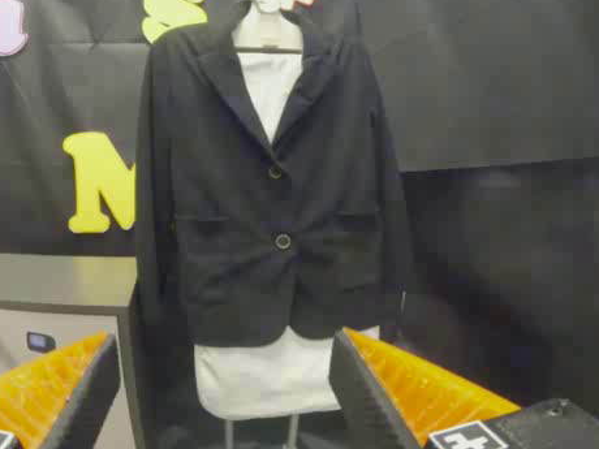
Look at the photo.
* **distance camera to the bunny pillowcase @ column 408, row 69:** not in frame
* **the point at column 440, row 54 depth estimate:** 87.5 cm
* **black blazer visible:** true
